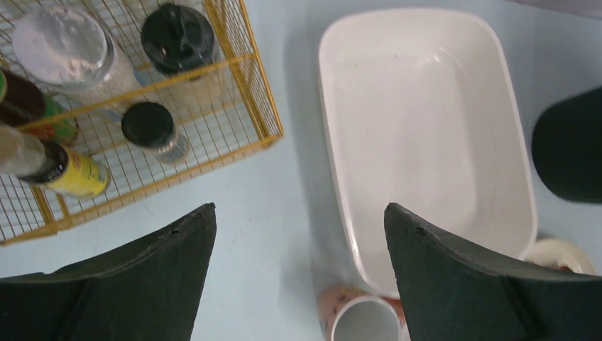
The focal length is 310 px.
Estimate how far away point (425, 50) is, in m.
0.478
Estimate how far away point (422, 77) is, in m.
0.483
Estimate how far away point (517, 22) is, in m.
0.542
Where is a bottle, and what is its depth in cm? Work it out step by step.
Position in the image: (49, 166)
Opposite edges: (43, 187), (57, 143)
Apparent size = sqrt((57 - 43)^2 + (187 - 143)^2) = 46 px
Real size ≈ 3.6 cm
Distance from the camera = focal length * real size / apparent size = 310 * 3.6 / 46 = 24.3 cm
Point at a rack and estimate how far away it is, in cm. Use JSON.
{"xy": [226, 118], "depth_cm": 40.4}
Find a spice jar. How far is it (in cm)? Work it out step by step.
Position in the image: (149, 128)
Opposite edges: (145, 150), (170, 113)
Apparent size = sqrt((170 - 145)^2 + (150 - 113)^2) = 45 px
Real size ≈ 3.8 cm
Distance from the camera = focal length * real size / apparent size = 310 * 3.8 / 45 = 26.2 cm
